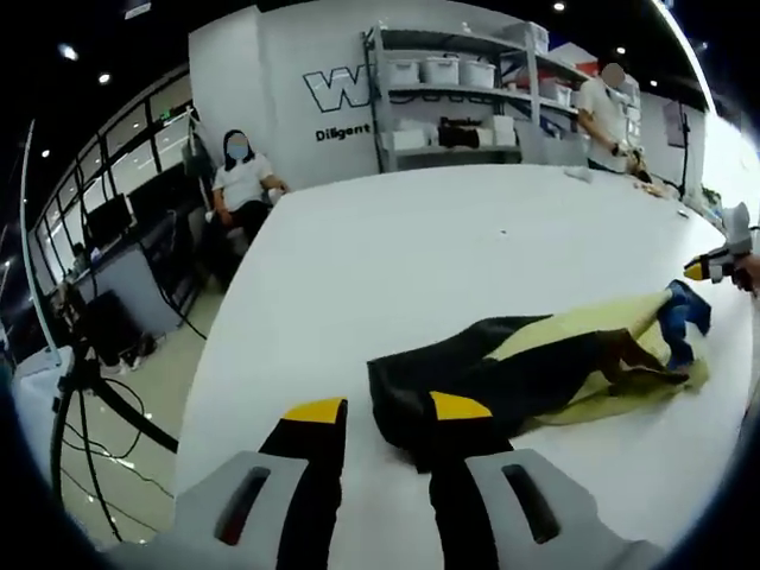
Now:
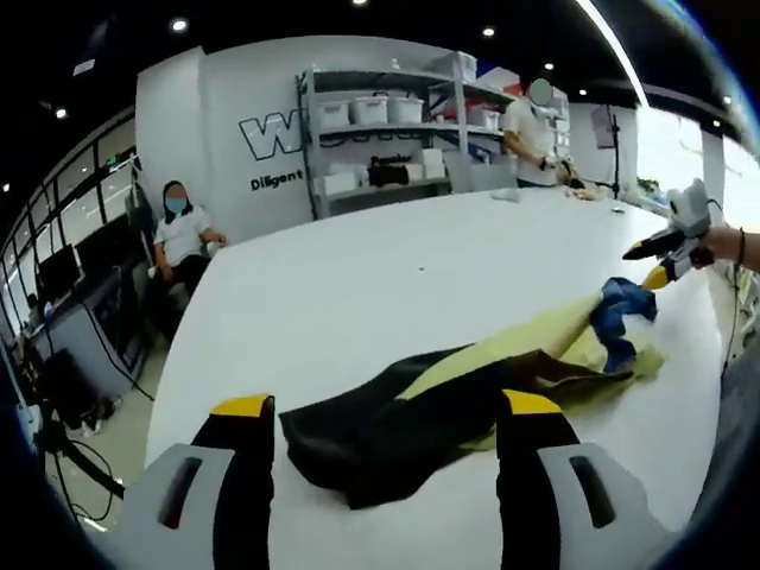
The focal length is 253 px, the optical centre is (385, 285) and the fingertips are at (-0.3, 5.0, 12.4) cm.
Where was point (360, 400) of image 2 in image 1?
[448, 353]
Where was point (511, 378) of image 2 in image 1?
[595, 355]
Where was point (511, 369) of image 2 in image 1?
[599, 344]
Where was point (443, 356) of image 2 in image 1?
[527, 322]
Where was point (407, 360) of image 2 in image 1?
[491, 320]
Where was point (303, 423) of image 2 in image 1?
[394, 371]
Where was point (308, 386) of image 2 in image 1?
[373, 341]
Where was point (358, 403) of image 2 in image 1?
[446, 356]
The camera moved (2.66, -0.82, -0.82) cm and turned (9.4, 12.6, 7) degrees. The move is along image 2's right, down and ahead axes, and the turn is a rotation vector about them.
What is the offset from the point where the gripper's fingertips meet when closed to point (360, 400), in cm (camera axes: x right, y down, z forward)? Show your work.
Match in image 1: (448, 353)
Lens distortion: too large to triangulate
Depth by eye ≈ 20.4 cm
Right of the camera ≈ -2.2 cm
Down from the camera ≈ 10.1 cm
From the fingertips = (right, down, depth) - fingertips = (-2.2, 10.1, 20.4) - (-0.3, 5.0, 12.4) = (-1.9, 5.1, 8.0) cm
Is that point where the fingertips would close? no
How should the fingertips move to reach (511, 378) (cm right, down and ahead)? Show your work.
Match in image 1: (595, 355)
Lens distortion: too large to triangulate
Depth by eye ≈ 15.6 cm
Right of the camera ≈ 9.0 cm
Down from the camera ≈ 6.7 cm
From the fingertips = (right, down, depth) - fingertips = (9.0, 6.7, 15.6) - (-0.3, 5.0, 12.4) = (9.3, 1.7, 3.2) cm
Is that point where the fingertips would close? no
